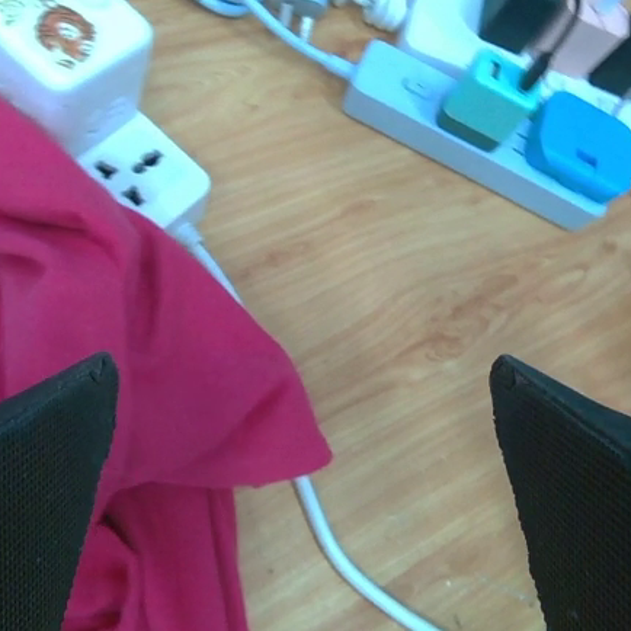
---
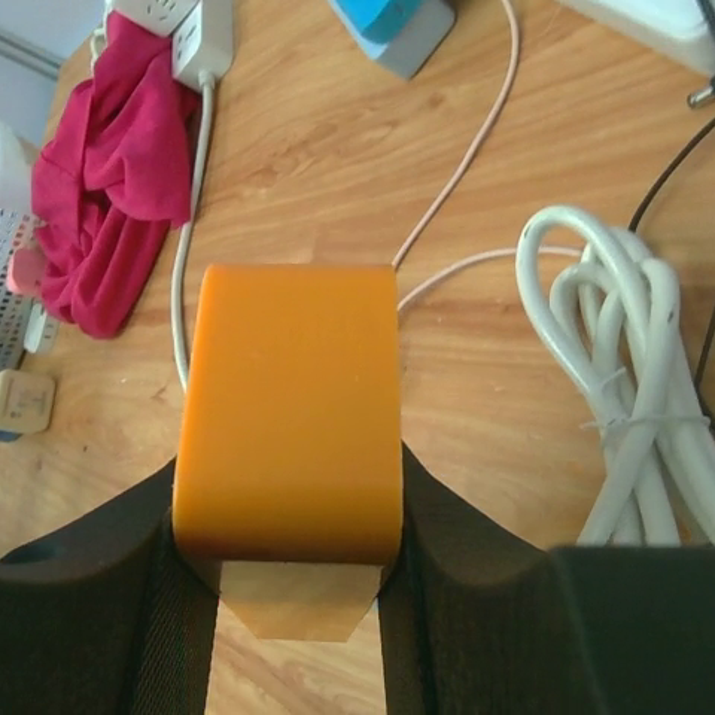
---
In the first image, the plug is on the right.
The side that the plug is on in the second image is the left.
